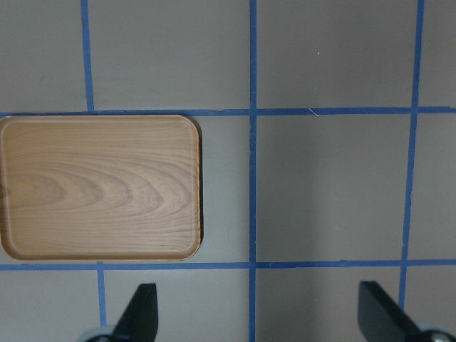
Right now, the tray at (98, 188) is 16.1 inches from the gripper tips.
